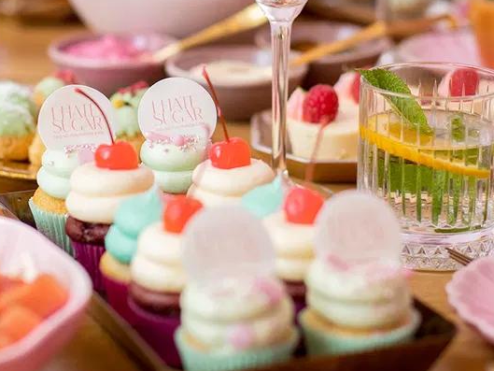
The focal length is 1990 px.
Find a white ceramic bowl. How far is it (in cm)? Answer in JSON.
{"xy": [149, 7], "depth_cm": 152.0}
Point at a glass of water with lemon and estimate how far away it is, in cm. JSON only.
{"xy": [439, 157], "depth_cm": 104.5}
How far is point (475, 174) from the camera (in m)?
1.044
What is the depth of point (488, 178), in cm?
104.6
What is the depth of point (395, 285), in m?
0.886
